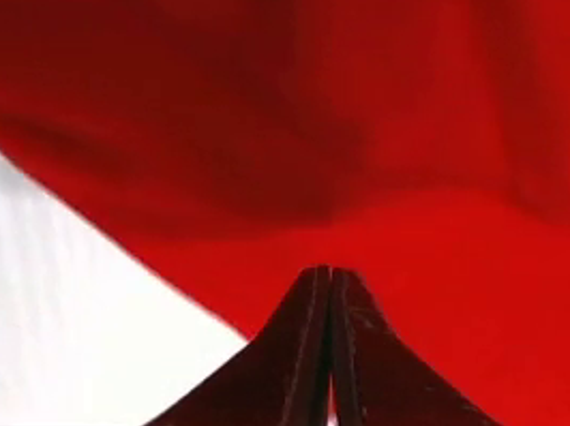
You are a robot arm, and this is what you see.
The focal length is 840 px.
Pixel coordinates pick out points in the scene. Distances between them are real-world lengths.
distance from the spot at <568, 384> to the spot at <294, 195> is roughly 9 cm
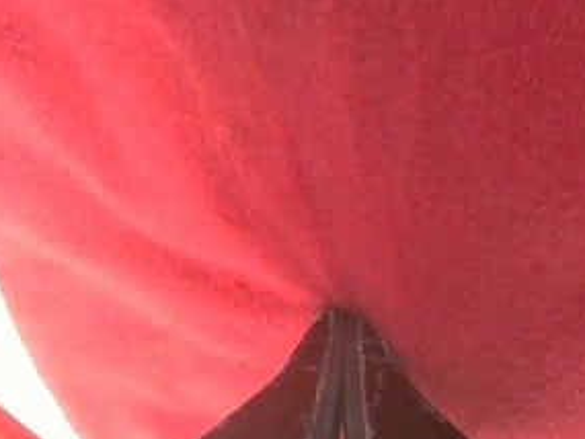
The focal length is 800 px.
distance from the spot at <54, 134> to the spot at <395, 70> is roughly 9 cm
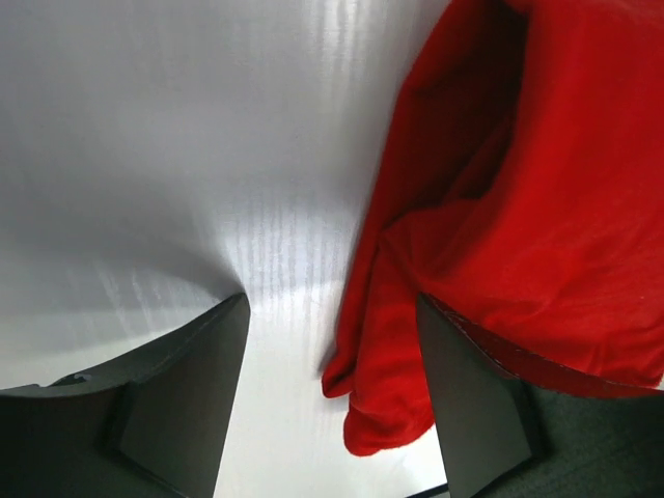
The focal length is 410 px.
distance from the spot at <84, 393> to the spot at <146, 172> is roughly 6 cm
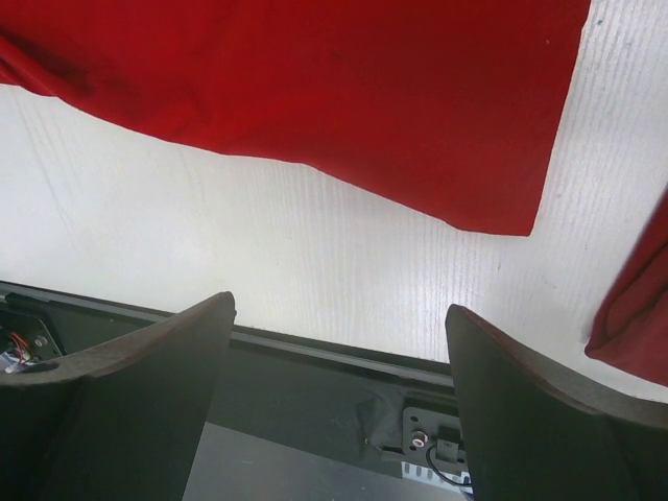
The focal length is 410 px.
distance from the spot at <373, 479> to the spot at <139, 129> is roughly 38 cm
